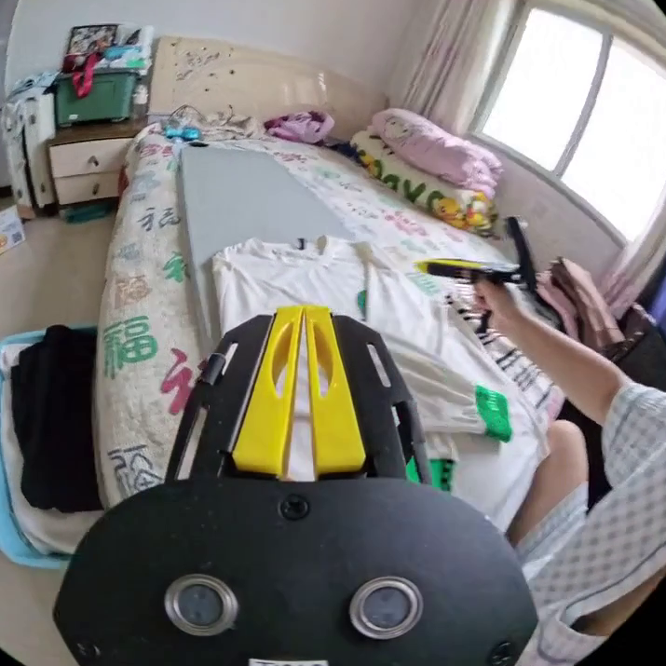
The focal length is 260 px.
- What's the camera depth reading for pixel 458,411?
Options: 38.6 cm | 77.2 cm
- 38.6 cm
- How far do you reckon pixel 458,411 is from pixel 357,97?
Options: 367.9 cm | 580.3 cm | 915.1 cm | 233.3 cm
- 233.3 cm
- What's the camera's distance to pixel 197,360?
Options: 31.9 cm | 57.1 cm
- 31.9 cm
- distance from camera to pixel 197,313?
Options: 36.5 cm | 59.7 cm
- 36.5 cm
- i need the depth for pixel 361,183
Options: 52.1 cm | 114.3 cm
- 114.3 cm
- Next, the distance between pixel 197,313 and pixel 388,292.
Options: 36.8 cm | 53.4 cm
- 36.8 cm
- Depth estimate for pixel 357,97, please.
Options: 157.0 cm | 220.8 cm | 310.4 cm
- 157.0 cm
